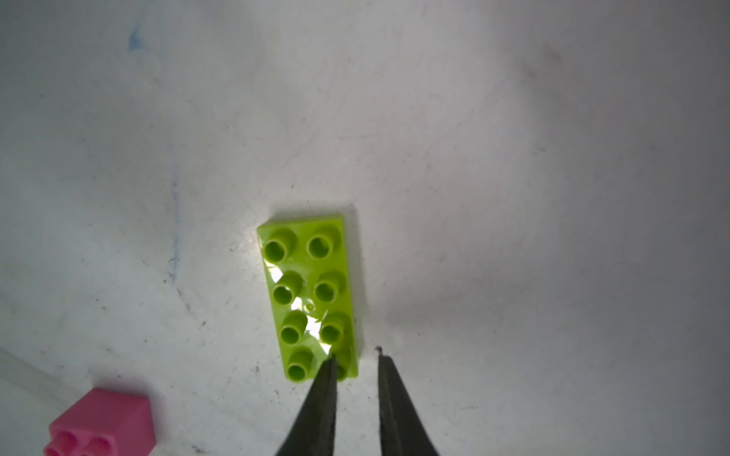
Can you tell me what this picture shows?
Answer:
A lime-green toy brick lies on a scuffed pale surface near the dark tips of a gripper, with a pink brick partly in view at the lower left.
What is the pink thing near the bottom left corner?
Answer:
A toy building brick.
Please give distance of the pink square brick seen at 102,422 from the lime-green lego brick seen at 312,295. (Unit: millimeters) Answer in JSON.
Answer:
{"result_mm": 117}
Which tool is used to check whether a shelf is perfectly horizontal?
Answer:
A spirit level.
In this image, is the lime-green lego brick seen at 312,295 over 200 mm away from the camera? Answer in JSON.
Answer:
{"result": false}
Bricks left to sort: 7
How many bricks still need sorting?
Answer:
There are 7 bricks left to sort.
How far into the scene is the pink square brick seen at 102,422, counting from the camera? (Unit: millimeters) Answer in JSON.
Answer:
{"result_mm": 116}
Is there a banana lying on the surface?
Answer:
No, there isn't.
